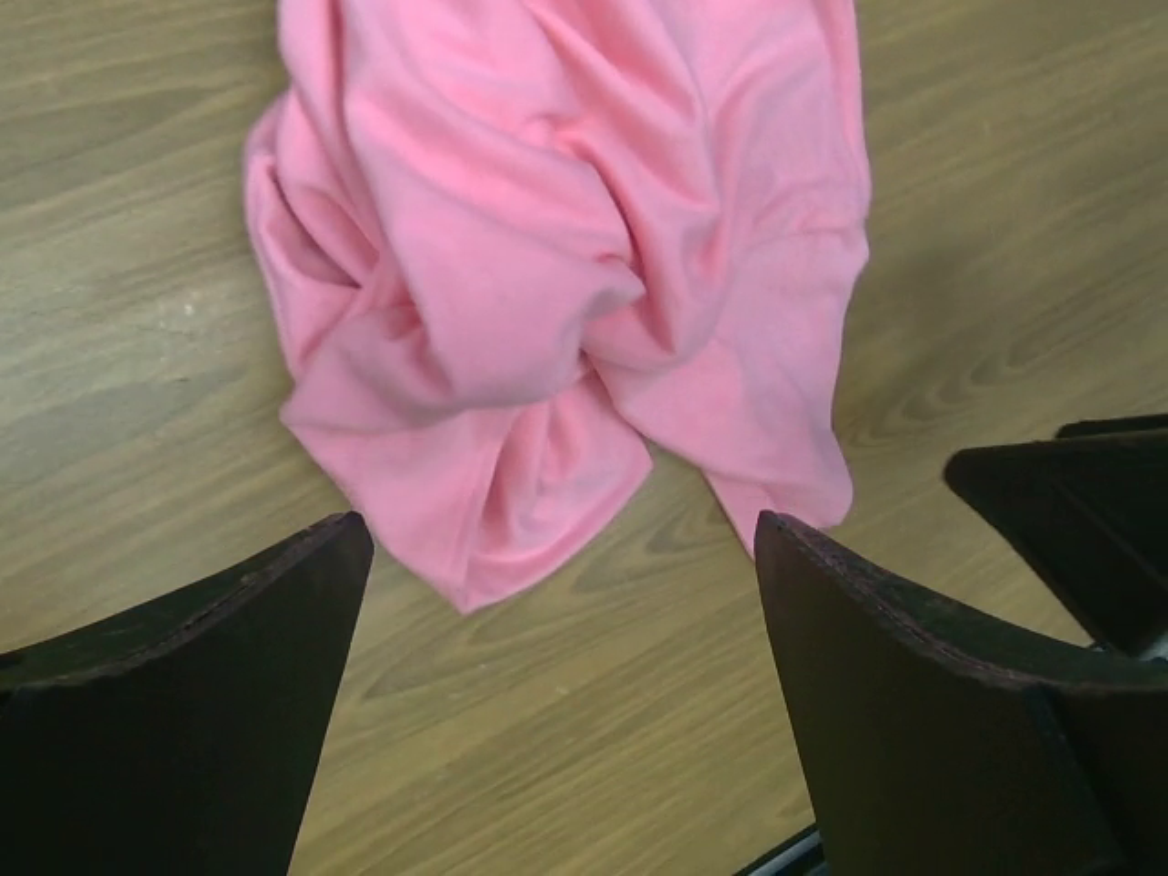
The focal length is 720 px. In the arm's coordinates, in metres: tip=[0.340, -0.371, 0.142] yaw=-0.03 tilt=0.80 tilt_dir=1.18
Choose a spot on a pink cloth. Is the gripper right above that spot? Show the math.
Pink cloth: at (557, 229)
Where the gripper would land: (473, 453)
Error right in the picture ≈ 0.022 m
Error up in the picture ≈ 0.071 m
Picture right, in the arm's axes = (cos(yaw), sin(yaw)) = (cos(-0.03), sin(-0.03)) = (1.000, -0.030)
Picture up, in the arm's axes = (-sin(yaw), cos(yaw)) = (0.030, 1.000)
Move = error right × picture right + error up × picture up = 0.022 × (1.000, -0.030) + 0.071 × (0.030, 1.000) = (0.024, 0.070) m
Target = tip + move = (0.340, -0.371) + (0.024, 0.070) = (0.364, -0.301) m
Distance to move = √(0.024² + 0.070²) = 0.074 m
Lined up (within 0.02 m)? 0.074 ≥ 0.02, so no
